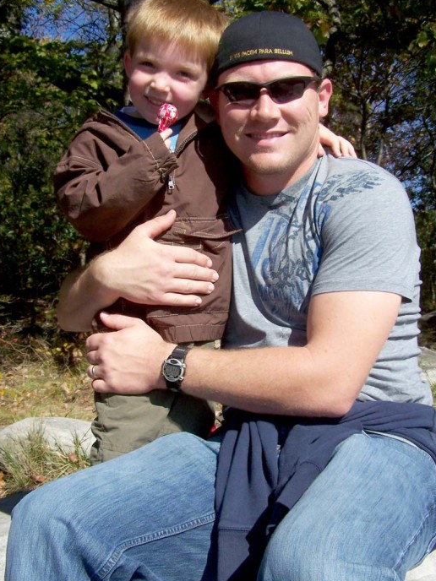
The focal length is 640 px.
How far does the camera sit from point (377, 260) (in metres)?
1.89

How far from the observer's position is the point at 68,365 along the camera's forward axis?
6.54m

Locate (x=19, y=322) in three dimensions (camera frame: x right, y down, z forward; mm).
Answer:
(-2237, 357, 7245)

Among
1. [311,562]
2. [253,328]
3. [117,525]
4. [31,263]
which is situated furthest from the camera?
[31,263]

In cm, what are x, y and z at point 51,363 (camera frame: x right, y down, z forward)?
(-170, 75, 657)

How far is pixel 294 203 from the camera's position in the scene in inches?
86.3

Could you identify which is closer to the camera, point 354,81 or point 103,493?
point 103,493

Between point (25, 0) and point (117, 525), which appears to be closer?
point (117, 525)

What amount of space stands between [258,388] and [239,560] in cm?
48

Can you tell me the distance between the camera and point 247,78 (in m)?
2.16

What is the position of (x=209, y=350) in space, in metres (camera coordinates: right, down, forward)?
(-0.03, 0.20, 2.13)

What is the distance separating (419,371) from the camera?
7.11ft

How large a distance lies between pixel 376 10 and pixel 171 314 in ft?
20.1

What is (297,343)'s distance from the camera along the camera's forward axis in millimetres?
2098

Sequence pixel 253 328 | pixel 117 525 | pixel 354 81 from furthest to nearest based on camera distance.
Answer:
pixel 354 81 → pixel 253 328 → pixel 117 525

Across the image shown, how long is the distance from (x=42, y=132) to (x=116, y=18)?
488 centimetres

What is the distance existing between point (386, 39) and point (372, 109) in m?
2.26

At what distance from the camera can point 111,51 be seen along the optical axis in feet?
31.8

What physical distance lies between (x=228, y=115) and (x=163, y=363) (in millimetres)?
890

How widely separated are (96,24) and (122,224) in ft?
43.0

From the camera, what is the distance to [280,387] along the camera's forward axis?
188cm

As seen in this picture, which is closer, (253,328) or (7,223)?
(253,328)

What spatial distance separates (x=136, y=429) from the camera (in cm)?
214
